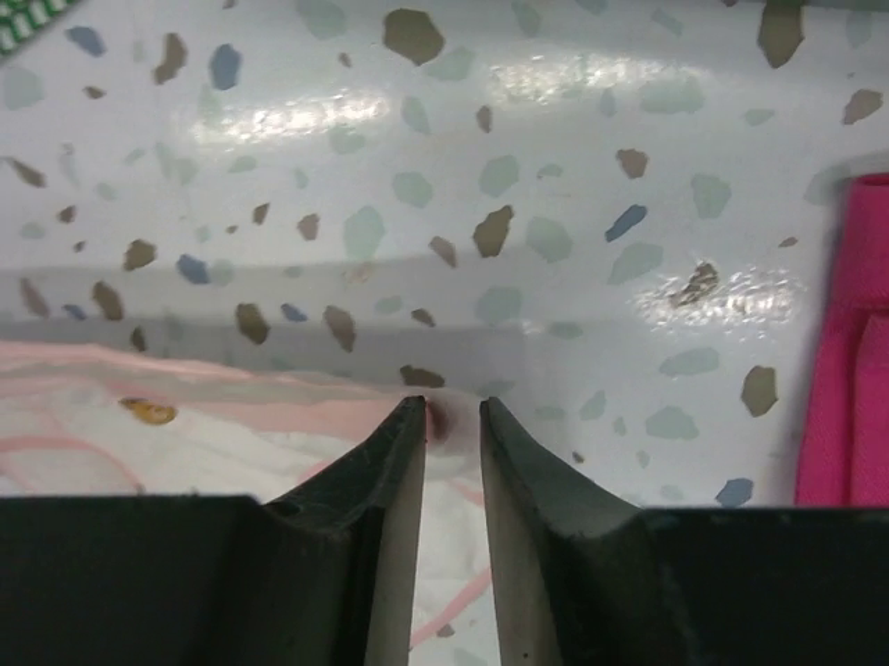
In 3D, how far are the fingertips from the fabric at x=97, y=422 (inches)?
8.5
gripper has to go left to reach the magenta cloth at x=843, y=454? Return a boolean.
False
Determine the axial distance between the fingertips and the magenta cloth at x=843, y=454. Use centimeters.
0.7
